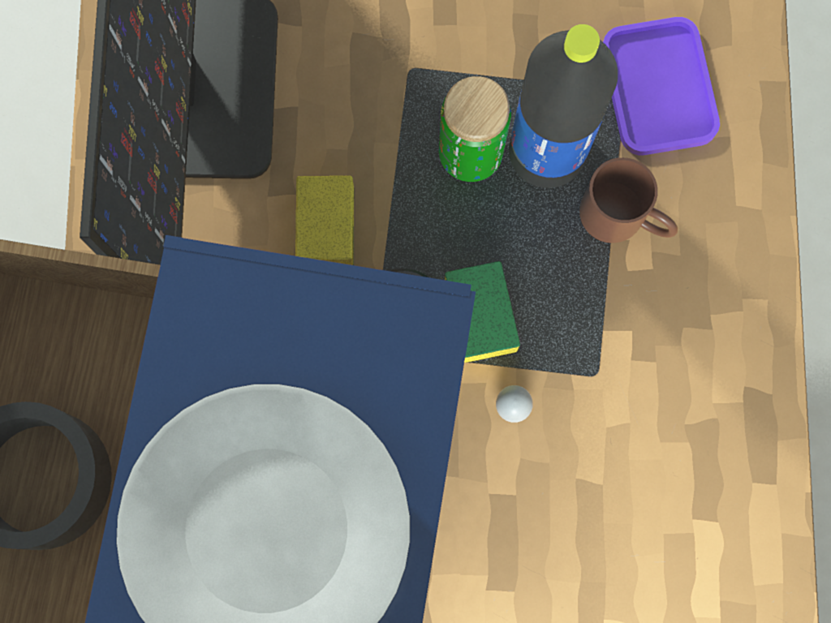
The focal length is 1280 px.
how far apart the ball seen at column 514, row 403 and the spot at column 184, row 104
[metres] 0.47
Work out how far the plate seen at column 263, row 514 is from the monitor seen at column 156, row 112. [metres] 0.55
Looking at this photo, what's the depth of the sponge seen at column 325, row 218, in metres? 1.40
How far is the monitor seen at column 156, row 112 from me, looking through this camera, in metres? 1.21
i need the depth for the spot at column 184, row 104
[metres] 1.35
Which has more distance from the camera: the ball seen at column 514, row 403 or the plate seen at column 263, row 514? ball
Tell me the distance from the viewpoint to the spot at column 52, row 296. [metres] 0.93
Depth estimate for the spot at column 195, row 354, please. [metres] 0.80
